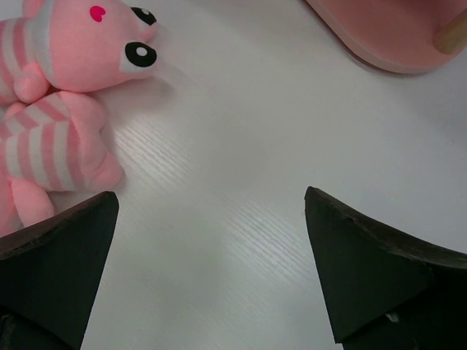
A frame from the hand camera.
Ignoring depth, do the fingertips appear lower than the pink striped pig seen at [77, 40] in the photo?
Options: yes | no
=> yes
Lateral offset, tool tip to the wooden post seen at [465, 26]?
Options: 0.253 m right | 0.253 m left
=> 0.253 m right
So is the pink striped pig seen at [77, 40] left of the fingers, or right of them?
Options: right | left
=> left
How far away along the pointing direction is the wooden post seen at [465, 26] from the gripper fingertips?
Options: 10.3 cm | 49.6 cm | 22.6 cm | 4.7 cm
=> 22.6 cm
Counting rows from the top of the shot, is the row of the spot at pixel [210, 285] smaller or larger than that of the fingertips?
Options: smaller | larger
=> larger
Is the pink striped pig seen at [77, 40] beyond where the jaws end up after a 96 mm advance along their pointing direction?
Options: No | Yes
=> Yes
